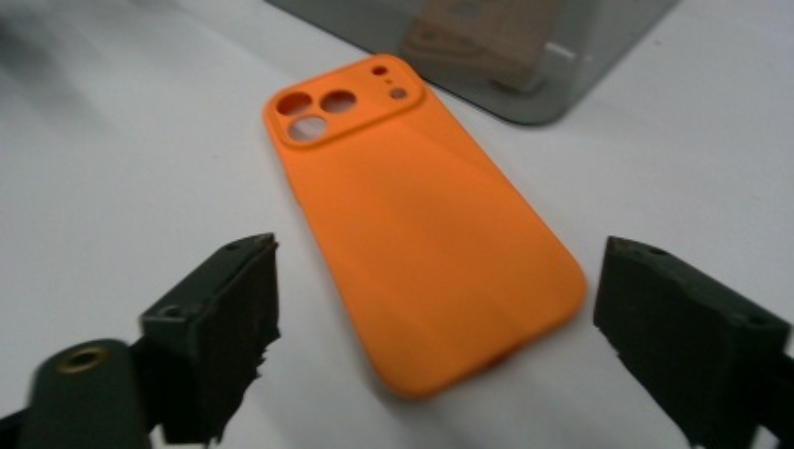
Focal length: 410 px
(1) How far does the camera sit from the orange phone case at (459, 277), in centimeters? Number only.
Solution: 13.3
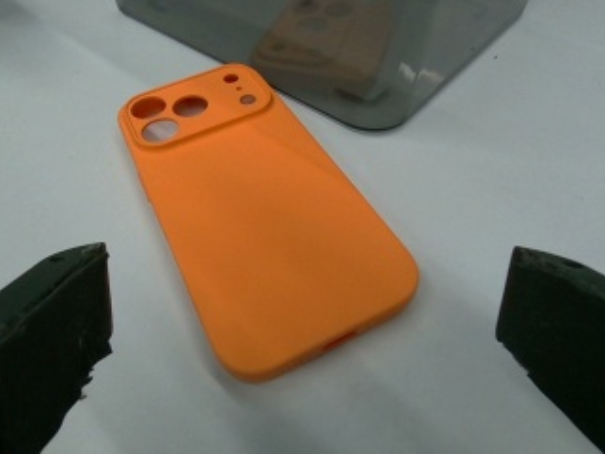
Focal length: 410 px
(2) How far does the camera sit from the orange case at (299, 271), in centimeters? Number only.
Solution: 14.1
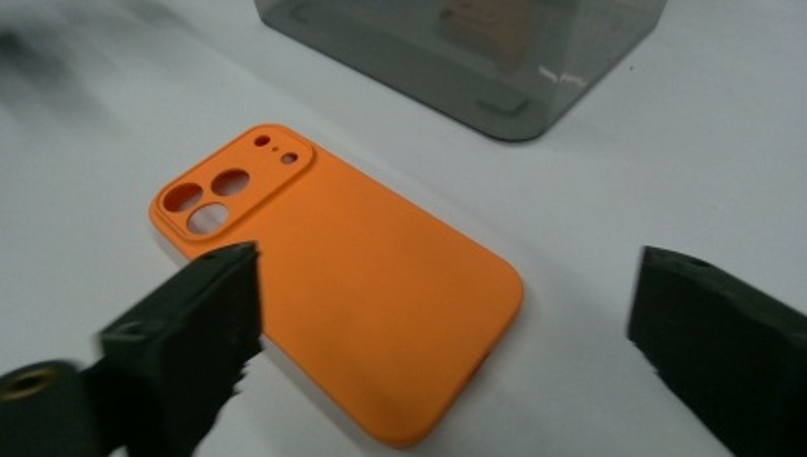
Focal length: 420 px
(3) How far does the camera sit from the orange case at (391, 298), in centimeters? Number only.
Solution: 14.4
